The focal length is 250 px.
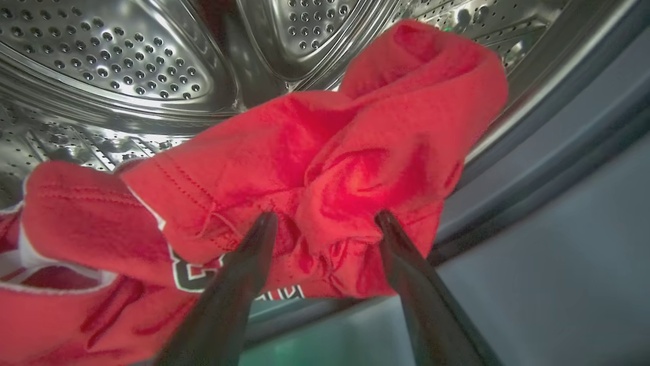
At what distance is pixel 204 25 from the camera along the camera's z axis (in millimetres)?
251

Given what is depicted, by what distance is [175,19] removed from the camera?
24.2cm

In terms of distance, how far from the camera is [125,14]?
224mm
